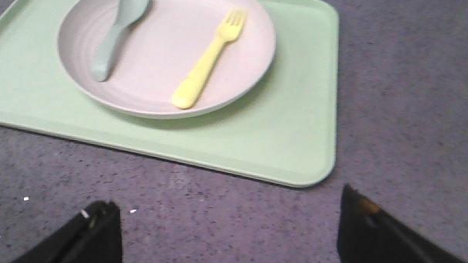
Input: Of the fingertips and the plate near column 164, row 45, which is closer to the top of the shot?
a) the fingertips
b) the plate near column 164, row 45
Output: b)
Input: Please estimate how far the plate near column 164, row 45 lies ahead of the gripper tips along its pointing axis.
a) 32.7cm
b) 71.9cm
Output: a)
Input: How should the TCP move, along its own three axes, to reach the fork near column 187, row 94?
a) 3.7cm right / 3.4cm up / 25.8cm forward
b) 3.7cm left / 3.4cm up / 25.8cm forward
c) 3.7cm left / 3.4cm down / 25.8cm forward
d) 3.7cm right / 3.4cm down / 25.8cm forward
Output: c)
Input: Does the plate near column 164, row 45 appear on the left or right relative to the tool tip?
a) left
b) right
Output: a)
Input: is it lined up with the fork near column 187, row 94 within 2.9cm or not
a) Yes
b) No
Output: b)
